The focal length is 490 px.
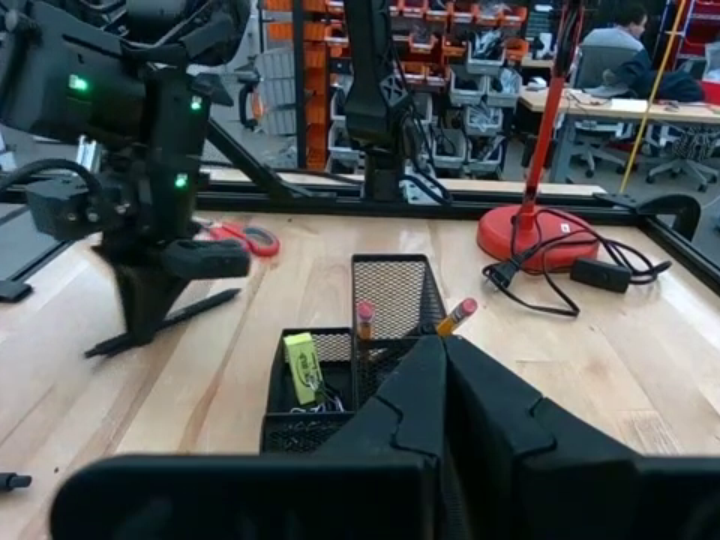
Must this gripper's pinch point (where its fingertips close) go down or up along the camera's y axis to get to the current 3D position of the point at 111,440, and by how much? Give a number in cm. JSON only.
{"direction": "down", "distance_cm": 9.1}

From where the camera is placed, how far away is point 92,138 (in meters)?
0.329

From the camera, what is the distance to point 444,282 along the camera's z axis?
1.677 feet

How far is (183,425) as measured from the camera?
1.094 ft

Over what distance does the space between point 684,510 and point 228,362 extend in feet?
1.263

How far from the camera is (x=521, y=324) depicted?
1.460ft

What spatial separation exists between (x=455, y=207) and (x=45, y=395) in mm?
496

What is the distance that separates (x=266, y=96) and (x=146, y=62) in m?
2.399

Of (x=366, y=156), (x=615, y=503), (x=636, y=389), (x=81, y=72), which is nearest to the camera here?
(x=615, y=503)

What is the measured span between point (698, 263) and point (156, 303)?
0.571 m

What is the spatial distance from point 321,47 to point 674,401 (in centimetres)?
222.8

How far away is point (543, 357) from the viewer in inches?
15.85

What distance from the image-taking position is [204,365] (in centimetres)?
38.8

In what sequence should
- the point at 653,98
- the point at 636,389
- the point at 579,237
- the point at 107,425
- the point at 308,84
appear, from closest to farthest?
the point at 107,425, the point at 636,389, the point at 579,237, the point at 653,98, the point at 308,84

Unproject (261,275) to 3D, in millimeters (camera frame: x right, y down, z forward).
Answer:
(-102, 6, 519)

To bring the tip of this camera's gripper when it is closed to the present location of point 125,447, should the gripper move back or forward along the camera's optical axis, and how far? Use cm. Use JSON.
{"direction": "forward", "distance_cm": 20.9}

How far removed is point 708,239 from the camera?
2665 millimetres

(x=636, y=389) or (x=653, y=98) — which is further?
(x=653, y=98)

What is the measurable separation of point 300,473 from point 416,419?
34mm

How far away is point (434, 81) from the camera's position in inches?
80.13

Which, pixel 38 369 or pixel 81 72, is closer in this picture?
pixel 81 72

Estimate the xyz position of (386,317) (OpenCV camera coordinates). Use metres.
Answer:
(0.020, 0.035, 0.357)

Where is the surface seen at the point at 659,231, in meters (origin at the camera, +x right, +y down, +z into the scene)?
(0.398, -0.051, 0.617)

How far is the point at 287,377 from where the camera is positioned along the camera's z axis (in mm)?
341

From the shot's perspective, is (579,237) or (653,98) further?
(653,98)

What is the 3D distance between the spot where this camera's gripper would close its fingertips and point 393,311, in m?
0.249

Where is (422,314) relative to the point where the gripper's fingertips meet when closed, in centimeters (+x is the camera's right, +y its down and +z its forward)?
(2.8, 1.3, 24.6)
